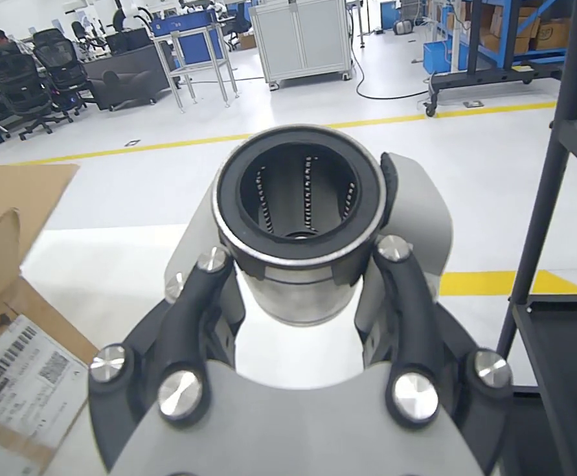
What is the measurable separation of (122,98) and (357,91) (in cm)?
269.5

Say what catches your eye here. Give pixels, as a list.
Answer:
- metal sleeve (301, 244)

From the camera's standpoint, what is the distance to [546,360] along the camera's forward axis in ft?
1.537

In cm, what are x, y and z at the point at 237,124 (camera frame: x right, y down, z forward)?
(-45.4, -94.3, 252.9)

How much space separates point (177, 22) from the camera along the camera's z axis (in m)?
2.573

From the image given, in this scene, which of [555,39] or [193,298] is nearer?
[193,298]

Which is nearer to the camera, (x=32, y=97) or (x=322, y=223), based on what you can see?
(x=322, y=223)

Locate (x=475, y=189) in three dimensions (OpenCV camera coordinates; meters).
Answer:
(0.859, -0.214, 1.364)

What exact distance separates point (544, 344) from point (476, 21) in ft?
7.331

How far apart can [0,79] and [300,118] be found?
3293mm

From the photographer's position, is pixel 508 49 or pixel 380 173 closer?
pixel 380 173

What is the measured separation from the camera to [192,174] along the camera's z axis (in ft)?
6.636

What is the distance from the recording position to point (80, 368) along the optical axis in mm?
367

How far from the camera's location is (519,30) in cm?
193.6

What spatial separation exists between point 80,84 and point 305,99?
2858mm

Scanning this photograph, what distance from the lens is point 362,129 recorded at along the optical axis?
2.042 m

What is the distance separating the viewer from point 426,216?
92 millimetres

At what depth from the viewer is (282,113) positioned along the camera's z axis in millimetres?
2553
